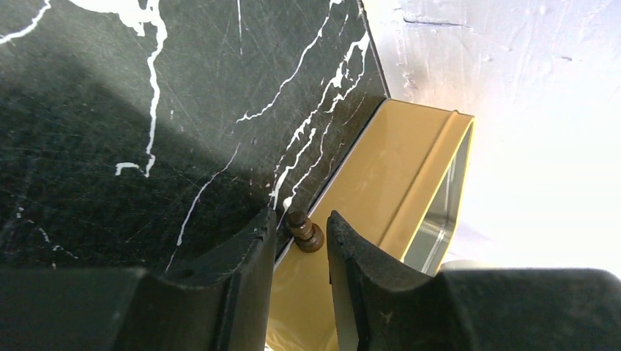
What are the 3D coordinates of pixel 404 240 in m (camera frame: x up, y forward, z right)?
(-0.031, 0.158, 0.050)

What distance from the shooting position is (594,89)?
17.2cm

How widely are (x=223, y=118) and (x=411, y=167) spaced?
0.374ft

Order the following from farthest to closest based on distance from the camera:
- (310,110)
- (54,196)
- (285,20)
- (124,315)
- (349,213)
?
(349,213) > (310,110) > (285,20) > (54,196) > (124,315)

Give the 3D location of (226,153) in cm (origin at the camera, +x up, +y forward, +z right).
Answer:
(1.0, 12.0, -3.0)

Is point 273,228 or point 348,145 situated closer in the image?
point 273,228

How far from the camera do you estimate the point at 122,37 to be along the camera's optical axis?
0.079 meters

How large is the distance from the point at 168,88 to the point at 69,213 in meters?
0.043

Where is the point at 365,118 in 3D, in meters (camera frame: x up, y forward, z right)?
(0.039, 0.206, 0.039)

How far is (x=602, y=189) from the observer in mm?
252

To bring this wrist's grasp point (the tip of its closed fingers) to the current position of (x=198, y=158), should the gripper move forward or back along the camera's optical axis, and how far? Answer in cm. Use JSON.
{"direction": "back", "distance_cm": 3.9}

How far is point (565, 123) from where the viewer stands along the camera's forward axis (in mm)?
204

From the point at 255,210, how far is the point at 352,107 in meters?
0.087

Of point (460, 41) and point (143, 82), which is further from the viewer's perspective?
point (460, 41)

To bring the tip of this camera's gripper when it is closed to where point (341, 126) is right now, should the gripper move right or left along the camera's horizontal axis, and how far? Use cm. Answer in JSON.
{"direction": "right", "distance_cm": 2.4}

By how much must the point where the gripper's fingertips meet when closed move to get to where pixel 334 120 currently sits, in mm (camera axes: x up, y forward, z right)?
(50, 26, 19)

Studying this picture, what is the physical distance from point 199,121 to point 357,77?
10.7 centimetres

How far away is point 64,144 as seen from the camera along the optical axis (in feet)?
0.251

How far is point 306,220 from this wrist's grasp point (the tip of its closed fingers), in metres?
0.007

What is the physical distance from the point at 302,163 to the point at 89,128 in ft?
0.324

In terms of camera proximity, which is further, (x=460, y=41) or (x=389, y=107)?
(x=389, y=107)

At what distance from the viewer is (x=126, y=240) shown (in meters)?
0.098

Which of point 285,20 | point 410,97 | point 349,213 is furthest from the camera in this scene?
point 410,97

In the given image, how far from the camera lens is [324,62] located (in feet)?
0.494

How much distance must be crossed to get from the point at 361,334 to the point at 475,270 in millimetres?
34

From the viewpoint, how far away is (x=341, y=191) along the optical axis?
18.6 centimetres

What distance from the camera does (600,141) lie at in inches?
8.10
